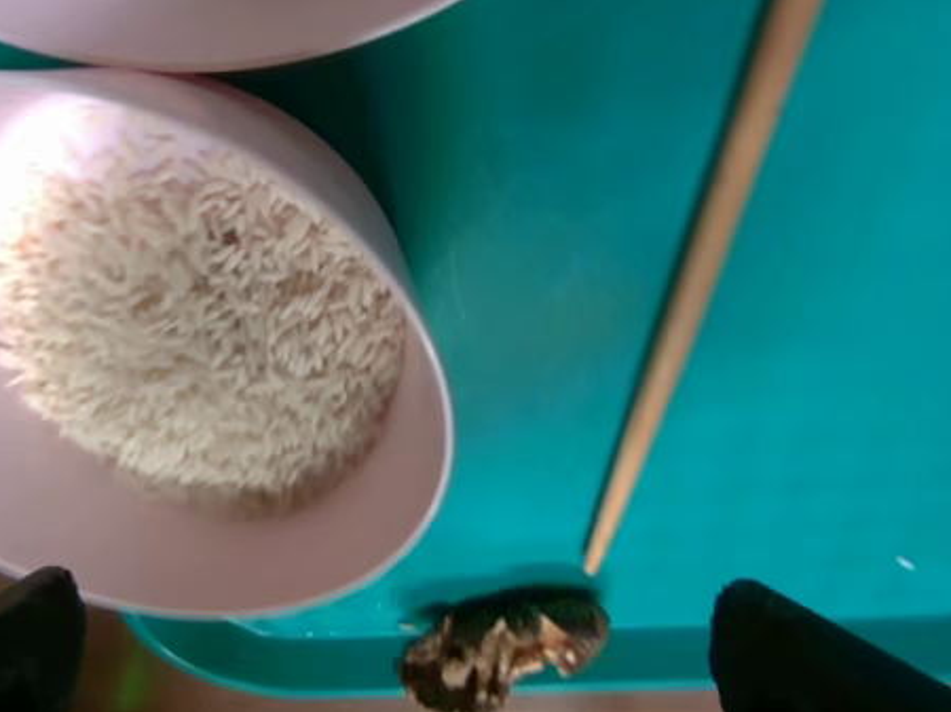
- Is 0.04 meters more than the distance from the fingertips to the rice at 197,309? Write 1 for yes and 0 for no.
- 0
